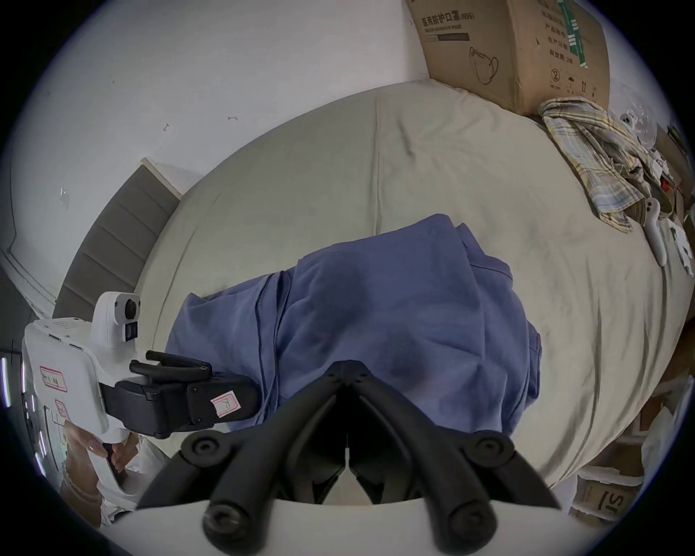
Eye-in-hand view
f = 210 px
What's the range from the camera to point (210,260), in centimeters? The distance from the camera to point (210,260) is 34.0 cm.
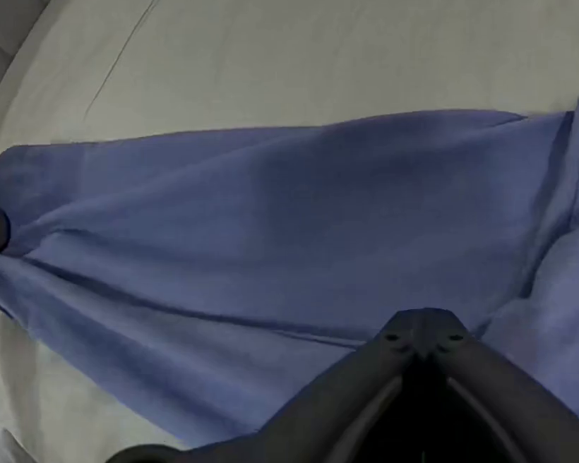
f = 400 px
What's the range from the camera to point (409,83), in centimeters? The distance from the camera to point (409,83) is 19.1 cm.
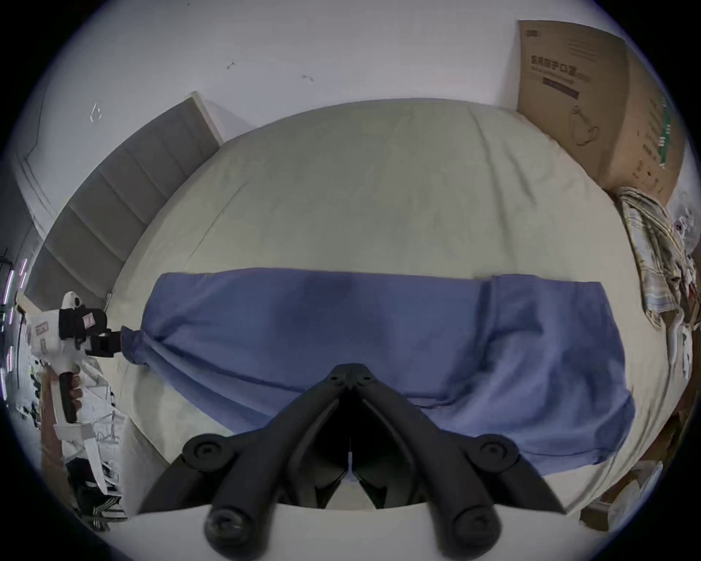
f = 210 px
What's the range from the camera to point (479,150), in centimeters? The distance from the camera to point (479,150) is 31.3 cm.
